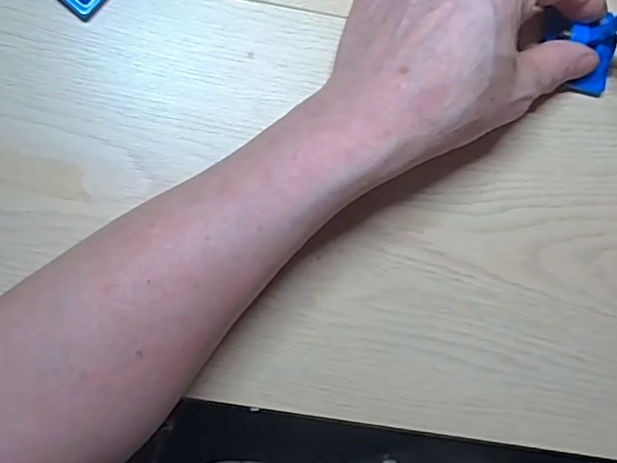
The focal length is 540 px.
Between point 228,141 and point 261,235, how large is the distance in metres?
0.076

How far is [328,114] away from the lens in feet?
0.713

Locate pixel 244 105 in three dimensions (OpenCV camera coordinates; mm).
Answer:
(-32, -62, 261)

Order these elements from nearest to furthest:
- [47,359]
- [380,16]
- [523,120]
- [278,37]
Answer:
[47,359]
[380,16]
[278,37]
[523,120]

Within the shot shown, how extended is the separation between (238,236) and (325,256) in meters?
0.078

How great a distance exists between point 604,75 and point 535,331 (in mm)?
133

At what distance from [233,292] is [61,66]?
0.463ft

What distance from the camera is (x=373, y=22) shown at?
0.238 metres

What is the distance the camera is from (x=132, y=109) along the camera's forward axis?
24.9cm

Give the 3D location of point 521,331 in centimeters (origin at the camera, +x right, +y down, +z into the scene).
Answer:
(10.2, 4.7, 29.1)

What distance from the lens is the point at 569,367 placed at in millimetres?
294

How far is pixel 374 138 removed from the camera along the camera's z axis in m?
0.212

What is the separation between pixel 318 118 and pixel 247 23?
3.17 inches

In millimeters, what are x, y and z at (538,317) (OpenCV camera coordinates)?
(111, 40, 292)

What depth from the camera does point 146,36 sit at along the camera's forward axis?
0.251 m

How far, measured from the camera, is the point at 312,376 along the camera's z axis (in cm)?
27.1

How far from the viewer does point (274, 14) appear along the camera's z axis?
0.265 m

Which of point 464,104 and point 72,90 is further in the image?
point 72,90

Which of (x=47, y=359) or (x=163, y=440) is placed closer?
(x=47, y=359)

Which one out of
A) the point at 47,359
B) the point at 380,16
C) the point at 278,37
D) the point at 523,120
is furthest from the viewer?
the point at 523,120

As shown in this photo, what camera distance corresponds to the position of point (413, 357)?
0.278 meters

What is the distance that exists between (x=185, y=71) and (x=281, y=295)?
0.119 metres

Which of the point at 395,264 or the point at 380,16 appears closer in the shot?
the point at 380,16
